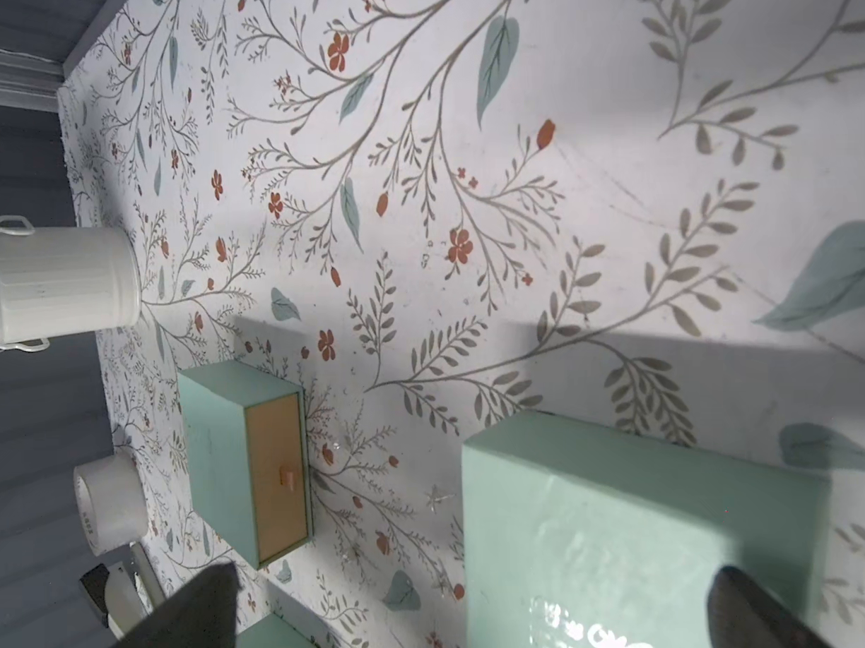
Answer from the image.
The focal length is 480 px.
[request] How far must I push the gripper forward so the fingertips line up with the sleeve seen at (625, 570)? Reply in plain English.
[reply] Still 1.7 cm.
[request] By how much, and which way, is the sleeve seen at (625, 570) off to the side of the gripper? Reply in plain English.
[reply] Looks like 3.6 cm right.
